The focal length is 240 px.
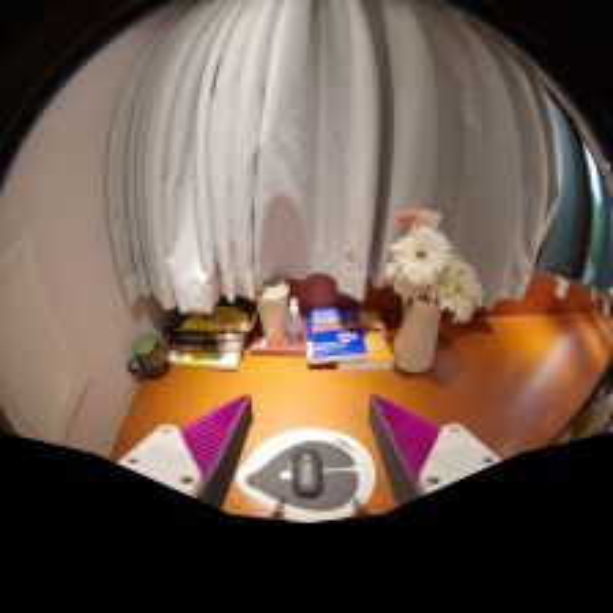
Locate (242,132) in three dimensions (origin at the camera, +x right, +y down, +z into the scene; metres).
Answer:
(-0.118, -0.315, 0.339)

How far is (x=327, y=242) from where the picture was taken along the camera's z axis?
0.61m

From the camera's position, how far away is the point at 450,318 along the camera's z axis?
2.505ft

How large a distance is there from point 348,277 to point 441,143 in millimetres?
459

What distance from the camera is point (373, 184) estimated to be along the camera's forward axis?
0.41 metres

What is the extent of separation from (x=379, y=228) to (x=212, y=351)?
53.4 cm

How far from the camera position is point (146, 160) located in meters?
0.34

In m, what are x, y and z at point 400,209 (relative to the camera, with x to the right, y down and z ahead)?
(0.206, -0.211, 0.467)

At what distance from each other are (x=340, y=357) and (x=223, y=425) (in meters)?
0.48

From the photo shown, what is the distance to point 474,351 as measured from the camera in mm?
620

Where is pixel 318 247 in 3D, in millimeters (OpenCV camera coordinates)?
(31, -155, 624)

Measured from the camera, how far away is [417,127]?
0.36 meters

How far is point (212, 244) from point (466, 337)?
0.80 metres

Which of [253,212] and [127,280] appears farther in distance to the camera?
[127,280]

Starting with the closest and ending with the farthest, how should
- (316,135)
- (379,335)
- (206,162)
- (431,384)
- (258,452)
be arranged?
1. (206,162)
2. (258,452)
3. (316,135)
4. (431,384)
5. (379,335)

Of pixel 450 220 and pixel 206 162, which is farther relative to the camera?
pixel 450 220

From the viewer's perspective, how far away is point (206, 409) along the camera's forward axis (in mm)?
493

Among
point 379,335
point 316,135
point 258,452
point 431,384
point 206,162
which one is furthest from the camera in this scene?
point 379,335

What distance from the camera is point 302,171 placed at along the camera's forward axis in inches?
17.43

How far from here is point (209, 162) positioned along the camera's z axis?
36.0 centimetres

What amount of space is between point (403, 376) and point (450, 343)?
23.3 cm

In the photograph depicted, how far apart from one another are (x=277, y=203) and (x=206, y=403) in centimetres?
47.9

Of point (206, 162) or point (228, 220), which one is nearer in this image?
point (206, 162)
